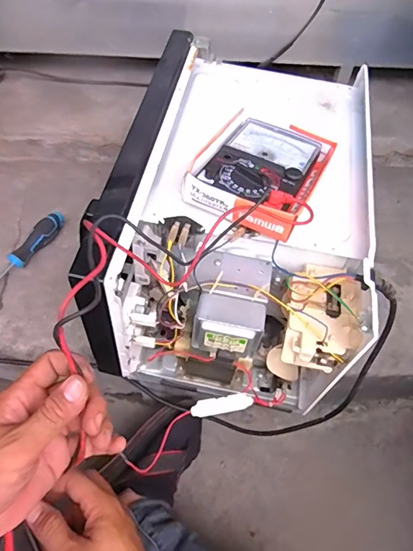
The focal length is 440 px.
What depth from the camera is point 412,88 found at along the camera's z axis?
946mm

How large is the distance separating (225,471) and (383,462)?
29.3 centimetres

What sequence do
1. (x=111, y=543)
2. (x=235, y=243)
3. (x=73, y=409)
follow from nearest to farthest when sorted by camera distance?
(x=73, y=409) → (x=111, y=543) → (x=235, y=243)

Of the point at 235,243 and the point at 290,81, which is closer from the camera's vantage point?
the point at 235,243

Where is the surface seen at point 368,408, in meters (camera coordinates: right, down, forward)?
(0.303, 0.248, 0.819)

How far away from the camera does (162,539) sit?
0.575 metres

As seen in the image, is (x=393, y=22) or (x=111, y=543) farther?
(x=393, y=22)

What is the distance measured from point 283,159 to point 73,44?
0.595 m

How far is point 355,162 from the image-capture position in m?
0.552

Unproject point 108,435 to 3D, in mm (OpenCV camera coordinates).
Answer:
(-73, 119, 325)

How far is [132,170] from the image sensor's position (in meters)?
0.484

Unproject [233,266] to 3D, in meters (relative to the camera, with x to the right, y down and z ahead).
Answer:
(0.029, -0.010, 0.473)

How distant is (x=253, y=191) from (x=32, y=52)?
66.5 centimetres

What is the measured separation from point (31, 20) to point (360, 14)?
61.7 centimetres

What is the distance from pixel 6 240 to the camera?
72.8 centimetres

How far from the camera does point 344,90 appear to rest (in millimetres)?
642

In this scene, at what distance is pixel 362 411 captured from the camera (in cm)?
82.3

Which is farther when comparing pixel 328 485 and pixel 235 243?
pixel 328 485

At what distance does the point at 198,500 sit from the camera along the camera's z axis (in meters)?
0.720

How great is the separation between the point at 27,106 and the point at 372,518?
3.160 ft

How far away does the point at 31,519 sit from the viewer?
372 millimetres

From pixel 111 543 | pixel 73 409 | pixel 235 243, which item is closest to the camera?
pixel 73 409

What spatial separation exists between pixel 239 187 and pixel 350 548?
616mm
